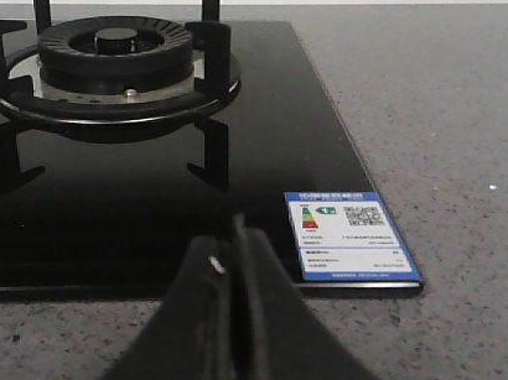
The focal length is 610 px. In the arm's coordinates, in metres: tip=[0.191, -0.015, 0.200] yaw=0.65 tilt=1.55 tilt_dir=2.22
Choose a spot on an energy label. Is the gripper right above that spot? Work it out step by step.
Energy label: at (351, 235)
Where the gripper would land: below the picture
Offset right in the picture ≈ 0.052 m
Offset up in the picture ≈ 0.128 m
Picture right, in the arm's axes = (cos(yaw), sin(yaw)) = (cos(0.65), sin(0.65)) = (0.796, 0.605)
Picture up, in the arm's axes = (-sin(yaw), cos(yaw)) = (-0.605, 0.796)
Move = offset right · picture right + offset up · picture up = 0.052 · (0.796, 0.605) + 0.128 · (-0.605, 0.796) = (-0.036, 0.133) m
New position = tip + move = (0.191, -0.015) + (-0.036, 0.133) = (0.155, 0.118) m
Distance to move = √((-0.036)² + 0.133²) = 0.138 m
Lined up (within 0.02 m)? 0.138 ≥ 0.02, so no
